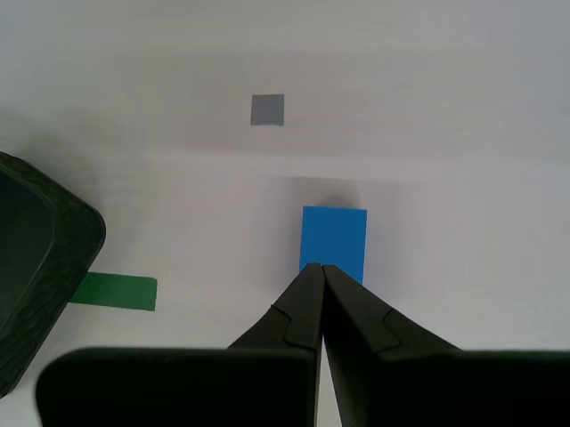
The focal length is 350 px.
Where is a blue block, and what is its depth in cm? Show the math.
Pixel: (333, 237)
Edge pixels: (301, 242), (365, 246)
Span in the image = sqrt((365 - 301)**2 + (246 - 242)**2) = 64 px
Real span ~ 3.9 cm
Distance = focal length * real span / span in the image = 350 * 3.9 / 64 = 21.3 cm
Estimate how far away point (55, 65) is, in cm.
29.0
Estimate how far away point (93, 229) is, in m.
0.262
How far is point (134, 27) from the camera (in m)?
0.283
